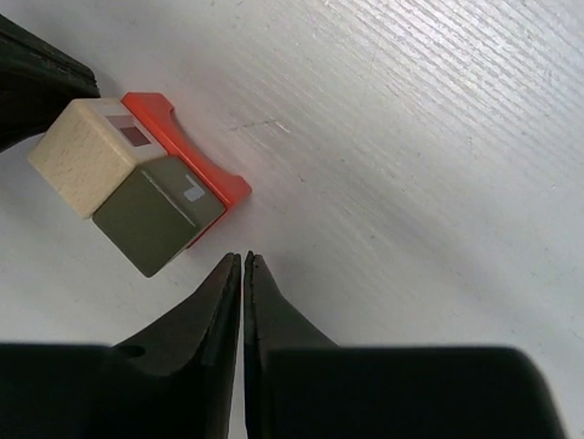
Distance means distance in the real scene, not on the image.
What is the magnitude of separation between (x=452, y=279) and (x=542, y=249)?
0.036 metres

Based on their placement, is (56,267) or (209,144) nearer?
(209,144)

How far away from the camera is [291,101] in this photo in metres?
0.196

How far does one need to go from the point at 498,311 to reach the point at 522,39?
0.352ft

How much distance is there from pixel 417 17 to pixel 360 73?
0.094ft

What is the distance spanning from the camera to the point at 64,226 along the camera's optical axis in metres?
0.228

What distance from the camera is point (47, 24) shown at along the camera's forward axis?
0.670 ft

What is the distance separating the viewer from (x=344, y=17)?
184 millimetres

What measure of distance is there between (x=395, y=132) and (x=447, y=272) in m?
0.062

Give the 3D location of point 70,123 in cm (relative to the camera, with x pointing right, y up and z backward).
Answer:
(-7.2, 3.1, -15.0)

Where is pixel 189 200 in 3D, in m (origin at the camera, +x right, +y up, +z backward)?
(-0.034, 0.006, -0.157)

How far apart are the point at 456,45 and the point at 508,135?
40 mm

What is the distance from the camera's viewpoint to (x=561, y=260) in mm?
194

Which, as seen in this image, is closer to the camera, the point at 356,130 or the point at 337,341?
the point at 356,130

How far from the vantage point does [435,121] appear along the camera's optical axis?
0.619 ft

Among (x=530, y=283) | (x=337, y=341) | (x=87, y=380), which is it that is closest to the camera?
(x=87, y=380)

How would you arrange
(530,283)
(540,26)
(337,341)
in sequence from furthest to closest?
(337,341) → (530,283) → (540,26)

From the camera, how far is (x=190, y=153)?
183 mm

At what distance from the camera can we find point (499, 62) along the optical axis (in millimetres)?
180

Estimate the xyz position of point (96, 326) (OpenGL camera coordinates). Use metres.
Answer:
(-0.101, -0.055, -0.239)

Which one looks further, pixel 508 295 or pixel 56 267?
pixel 56 267

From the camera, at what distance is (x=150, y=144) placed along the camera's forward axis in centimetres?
16.8

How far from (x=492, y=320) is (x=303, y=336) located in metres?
0.146
